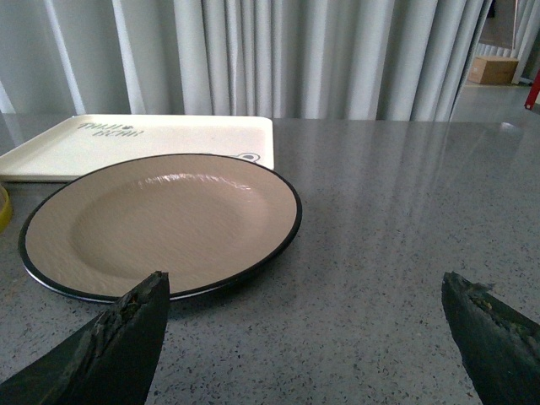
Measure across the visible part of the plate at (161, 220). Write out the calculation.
True span ≈ 21.2 cm
Edge pixels: (21, 233), (300, 222)
Apparent span = √((300 − 21)² + (233 − 222)²) = 279 px
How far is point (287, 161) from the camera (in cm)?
51.2
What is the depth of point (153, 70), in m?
0.666
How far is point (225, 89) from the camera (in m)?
0.676
